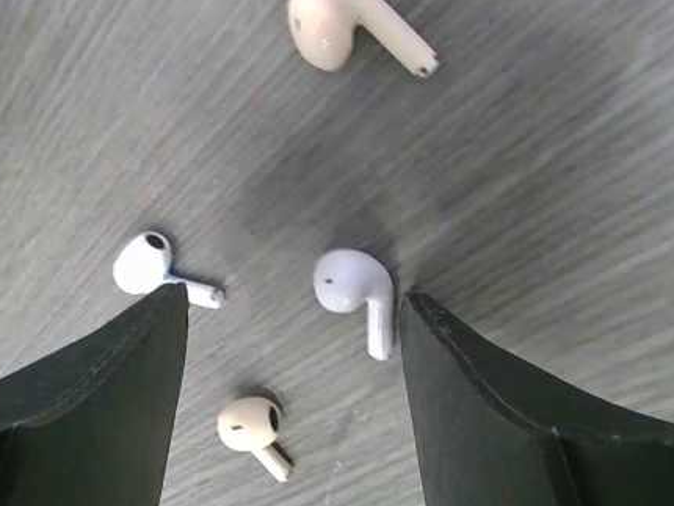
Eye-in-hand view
**Question:** distance camera the point at <170, 386>
(Unit: centimeters)
**Answer:** Roughly 13.2 centimetres.

**Question:** Please report the distance between the lens and the earbuds at pixel <353, 285>. (Unit: centimeters)
**Answer:** Around 14.7 centimetres.

**Question:** please estimate depth for the point at <229, 155>
(Unit: centimeters)
**Answer:** Roughly 15.4 centimetres.

**Question:** From the point at <179, 368>, how far is the earbuds at pixel <353, 285>, in centimeters?
**Answer:** 4.5 centimetres

**Question:** Along the viewing direction, how far away is the point at <378, 16>, in centimeters?
**Answer:** That's 12.1 centimetres.

**Question:** Based on this photo, what's the distance between the point at <378, 16> and the point at <449, 486>, in centimeters?
**Answer:** Somewhere around 8.8 centimetres.

**Question:** Is the point at <306, 124> nearer the camera than the point at <449, 486> is? Return a boolean.
**Answer:** False

**Question:** Please tell me the depth of the point at <179, 368> as seen from the camera. (Unit: centimeters)
**Answer:** It's about 14.1 centimetres away.

